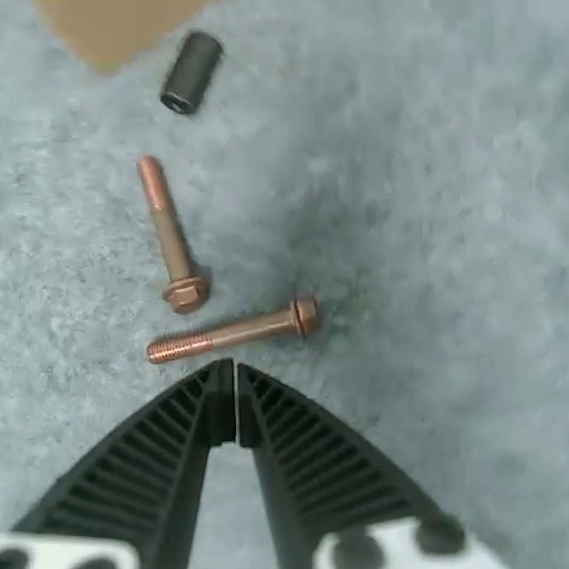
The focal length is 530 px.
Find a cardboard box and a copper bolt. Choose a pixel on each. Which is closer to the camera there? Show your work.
Cardboard box: at (107, 30), depth ~ 24.3 cm
Copper bolt: at (299, 319), depth ~ 21.7 cm
Depths: 21.7 < 24.3
Closer to the camera: copper bolt
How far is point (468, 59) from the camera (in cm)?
24.2
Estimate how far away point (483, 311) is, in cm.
21.9
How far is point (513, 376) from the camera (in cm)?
21.2
